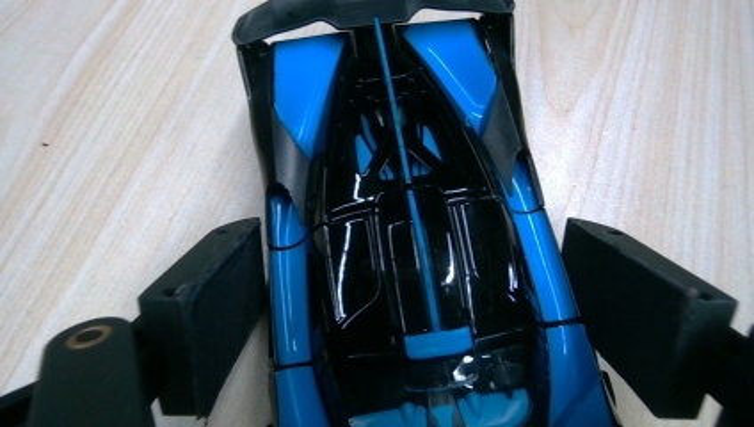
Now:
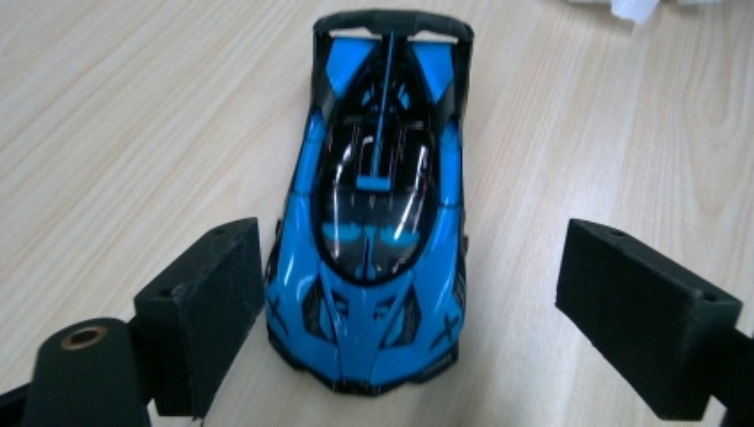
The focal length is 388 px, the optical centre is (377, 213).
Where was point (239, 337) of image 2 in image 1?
on the gripper
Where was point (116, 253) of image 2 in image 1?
out of view
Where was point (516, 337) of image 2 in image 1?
hidden
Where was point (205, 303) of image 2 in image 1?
on the gripper
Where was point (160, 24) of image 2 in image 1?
out of view
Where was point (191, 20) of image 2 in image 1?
out of view
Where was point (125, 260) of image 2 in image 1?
out of view
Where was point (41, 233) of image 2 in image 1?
out of view
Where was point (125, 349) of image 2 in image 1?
on the gripper
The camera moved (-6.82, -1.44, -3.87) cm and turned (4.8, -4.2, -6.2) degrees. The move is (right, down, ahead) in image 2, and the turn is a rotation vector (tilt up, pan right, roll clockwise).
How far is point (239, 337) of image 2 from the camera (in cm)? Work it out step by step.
Same point in image 1: it moves with the camera, so can't triangulate
Depth by eye: about 8.3 cm
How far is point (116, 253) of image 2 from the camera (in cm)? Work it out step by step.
Same point in image 1: out of view, so can't triangulate
Depth by eye: about 15.8 cm
